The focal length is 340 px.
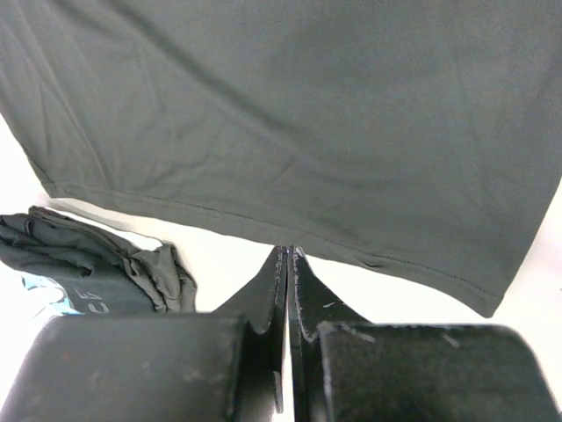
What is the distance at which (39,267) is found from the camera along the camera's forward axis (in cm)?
35.1

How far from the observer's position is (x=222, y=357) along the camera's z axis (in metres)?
0.033

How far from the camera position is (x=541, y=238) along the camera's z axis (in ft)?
0.669

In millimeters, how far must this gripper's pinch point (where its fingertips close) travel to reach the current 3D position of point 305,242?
137

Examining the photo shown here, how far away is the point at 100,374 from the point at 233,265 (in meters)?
0.327

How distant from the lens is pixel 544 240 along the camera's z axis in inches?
8.02

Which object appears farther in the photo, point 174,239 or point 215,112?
point 174,239

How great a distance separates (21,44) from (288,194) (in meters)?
0.251

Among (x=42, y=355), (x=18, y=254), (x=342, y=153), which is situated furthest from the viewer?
(x=18, y=254)

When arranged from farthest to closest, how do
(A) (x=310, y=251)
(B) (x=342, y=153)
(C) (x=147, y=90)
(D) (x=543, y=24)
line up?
(A) (x=310, y=251)
(C) (x=147, y=90)
(B) (x=342, y=153)
(D) (x=543, y=24)

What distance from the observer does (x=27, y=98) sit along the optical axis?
0.319 m

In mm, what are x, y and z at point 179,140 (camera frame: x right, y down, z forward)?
(-84, -57, 273)

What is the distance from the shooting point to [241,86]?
0.222 m

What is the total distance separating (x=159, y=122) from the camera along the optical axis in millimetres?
270

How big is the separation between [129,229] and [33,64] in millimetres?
184

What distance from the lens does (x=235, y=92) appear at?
0.741 ft

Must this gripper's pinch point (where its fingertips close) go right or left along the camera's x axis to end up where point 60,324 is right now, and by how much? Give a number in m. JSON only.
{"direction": "left", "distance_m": 0.024}

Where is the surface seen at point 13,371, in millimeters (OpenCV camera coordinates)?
(-419, 246, 523)

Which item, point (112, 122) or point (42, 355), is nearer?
point (42, 355)

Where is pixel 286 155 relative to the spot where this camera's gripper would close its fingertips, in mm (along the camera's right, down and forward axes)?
(0, -59, 91)

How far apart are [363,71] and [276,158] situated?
86 mm

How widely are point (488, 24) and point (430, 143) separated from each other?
0.207 feet

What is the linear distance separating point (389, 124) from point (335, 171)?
4.9cm

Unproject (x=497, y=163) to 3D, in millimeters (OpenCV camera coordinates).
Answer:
(117, -26, 187)

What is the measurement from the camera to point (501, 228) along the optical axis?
0.685 feet

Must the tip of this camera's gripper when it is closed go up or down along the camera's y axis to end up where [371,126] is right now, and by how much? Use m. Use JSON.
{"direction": "up", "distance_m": 0.070}

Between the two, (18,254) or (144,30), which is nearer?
(144,30)
